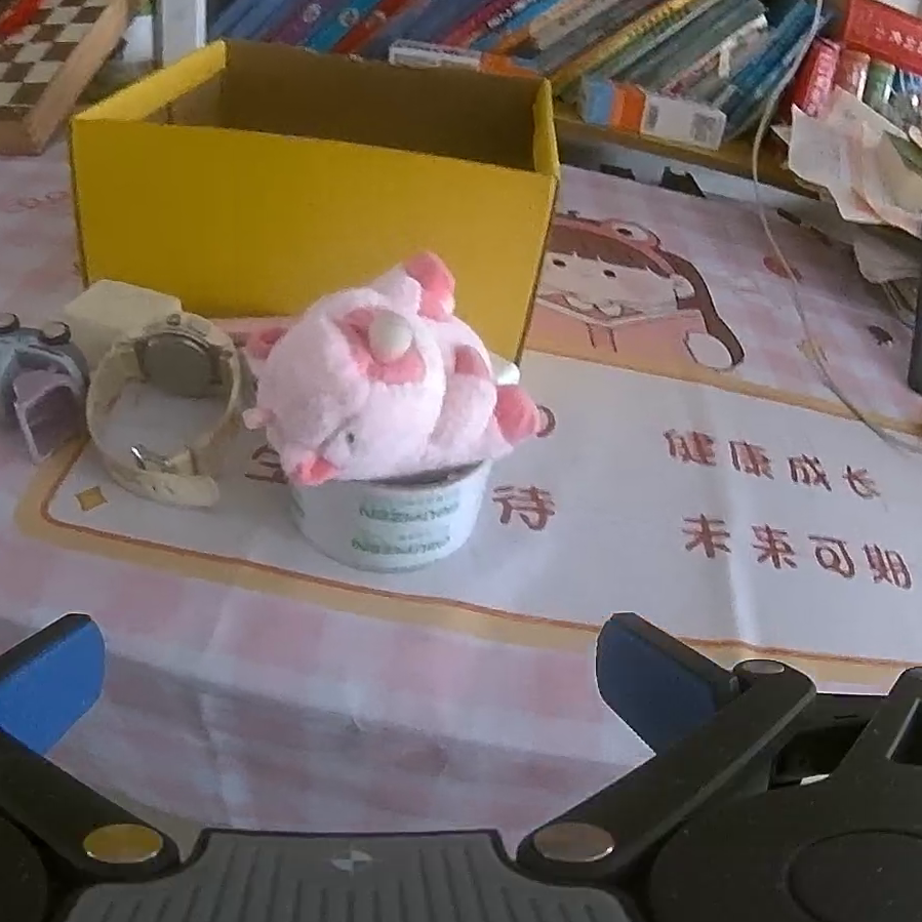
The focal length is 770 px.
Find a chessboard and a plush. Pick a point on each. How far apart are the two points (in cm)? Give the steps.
Chessboard: pixel (4, 101), depth ≈ 58.4 cm
Plush: pixel (374, 383), depth ≈ 22.7 cm
Offset in the image plane ≈ 42.4 cm
Depth offset = 58.4 − 22.7 = 35.7 cm
Distance = √(offset in the image plane² + depth offset²) = √(42.4² + 35.7²) = 55.4 cm
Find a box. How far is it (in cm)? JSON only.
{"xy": [255, 179], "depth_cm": 34.0}
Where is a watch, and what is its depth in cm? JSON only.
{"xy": [181, 355], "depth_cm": 34.4}
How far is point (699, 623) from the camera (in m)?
0.281
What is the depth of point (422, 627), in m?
0.275
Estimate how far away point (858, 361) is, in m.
0.453
